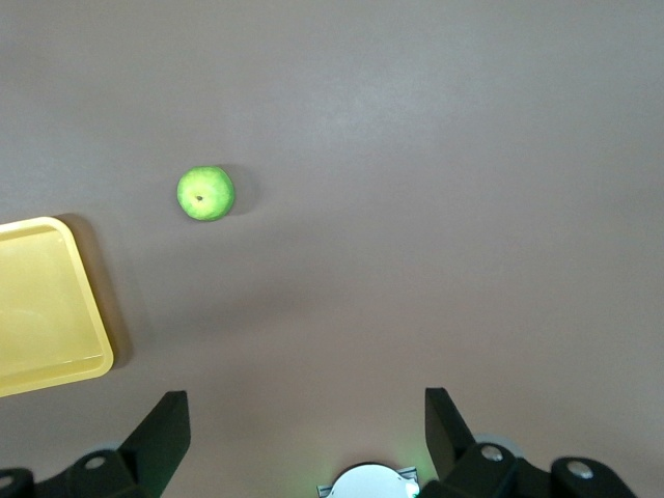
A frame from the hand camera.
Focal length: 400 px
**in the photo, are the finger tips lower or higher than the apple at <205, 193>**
Lower

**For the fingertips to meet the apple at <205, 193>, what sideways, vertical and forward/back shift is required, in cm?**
Left by 16.1 centimeters, up by 9.3 centimeters, forward by 39.9 centimeters

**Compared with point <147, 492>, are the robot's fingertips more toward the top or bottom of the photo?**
Top

